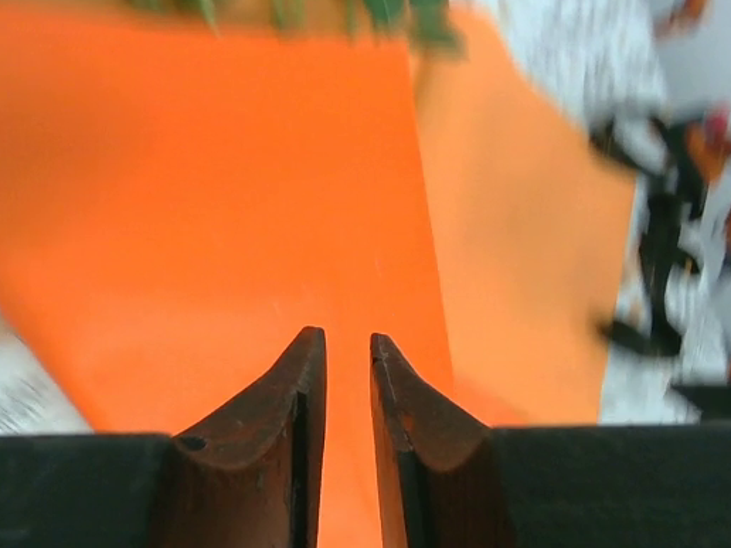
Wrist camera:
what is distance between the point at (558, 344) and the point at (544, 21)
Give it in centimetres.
28.7 cm

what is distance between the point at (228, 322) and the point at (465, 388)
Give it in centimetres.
19.8 cm

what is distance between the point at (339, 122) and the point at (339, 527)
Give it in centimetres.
21.6 cm

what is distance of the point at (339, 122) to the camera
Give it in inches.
11.6 in

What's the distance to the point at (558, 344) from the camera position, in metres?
0.461 m

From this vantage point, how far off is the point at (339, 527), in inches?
11.6 in

